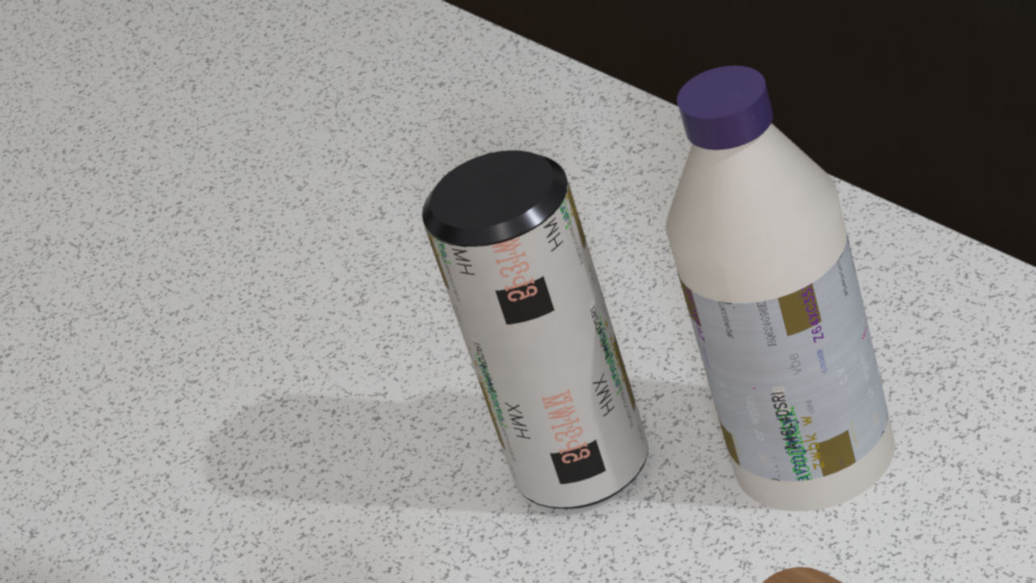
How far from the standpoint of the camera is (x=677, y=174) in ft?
3.704

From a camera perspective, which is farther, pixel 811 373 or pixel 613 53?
pixel 613 53

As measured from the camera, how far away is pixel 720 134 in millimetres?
862

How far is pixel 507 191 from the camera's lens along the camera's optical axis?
91.1cm

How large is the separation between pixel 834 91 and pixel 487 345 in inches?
15.25

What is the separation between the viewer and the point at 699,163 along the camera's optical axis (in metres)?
0.877

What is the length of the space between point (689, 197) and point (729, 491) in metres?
0.133

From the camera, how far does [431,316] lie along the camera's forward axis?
1094mm

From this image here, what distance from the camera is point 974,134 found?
118.8 cm

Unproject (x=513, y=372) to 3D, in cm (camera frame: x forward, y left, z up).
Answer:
(93.3, 0.2, -2.9)

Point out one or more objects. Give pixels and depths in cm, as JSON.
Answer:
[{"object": "can", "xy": [537, 327], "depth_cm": 91.9}]

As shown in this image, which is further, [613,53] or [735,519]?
[613,53]

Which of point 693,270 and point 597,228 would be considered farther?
point 597,228

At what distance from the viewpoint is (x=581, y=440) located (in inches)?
37.47

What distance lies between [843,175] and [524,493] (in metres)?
0.379

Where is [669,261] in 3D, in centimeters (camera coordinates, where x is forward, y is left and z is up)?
(108.1, -6.3, 1.2)

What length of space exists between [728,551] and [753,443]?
41 mm

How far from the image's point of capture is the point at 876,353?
100.2 cm
